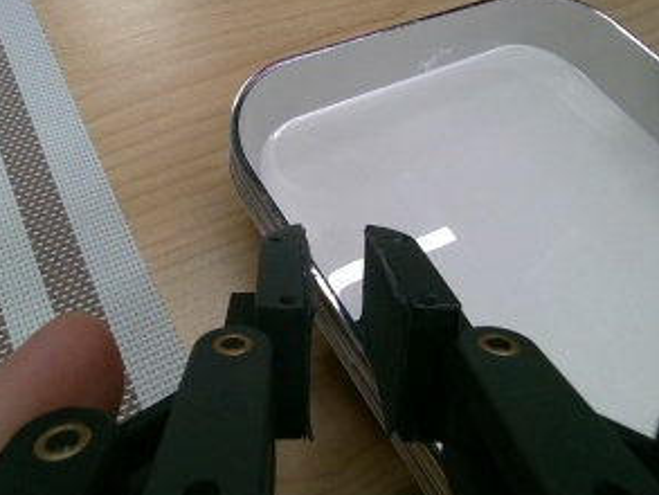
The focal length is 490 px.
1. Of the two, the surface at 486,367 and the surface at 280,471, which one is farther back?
surface at 280,471
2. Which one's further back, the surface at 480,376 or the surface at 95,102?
surface at 95,102
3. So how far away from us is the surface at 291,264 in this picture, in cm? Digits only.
8.0
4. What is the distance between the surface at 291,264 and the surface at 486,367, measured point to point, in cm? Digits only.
3.3
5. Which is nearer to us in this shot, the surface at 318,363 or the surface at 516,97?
surface at 318,363
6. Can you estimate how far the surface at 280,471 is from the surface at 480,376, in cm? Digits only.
7.0
